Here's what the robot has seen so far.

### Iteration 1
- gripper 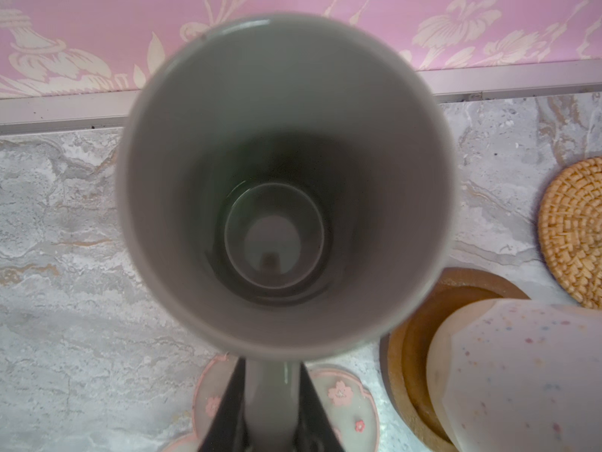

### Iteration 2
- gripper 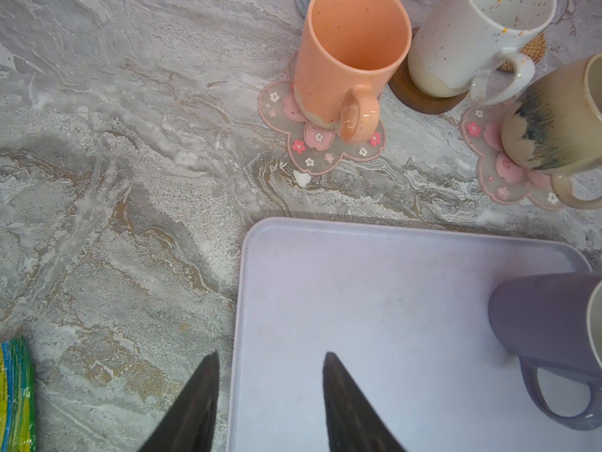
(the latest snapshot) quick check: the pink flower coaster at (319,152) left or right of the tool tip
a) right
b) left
a)

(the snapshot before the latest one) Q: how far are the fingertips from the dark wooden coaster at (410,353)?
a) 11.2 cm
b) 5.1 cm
a)

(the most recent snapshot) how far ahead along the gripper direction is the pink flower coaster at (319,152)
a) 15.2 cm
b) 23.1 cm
b)

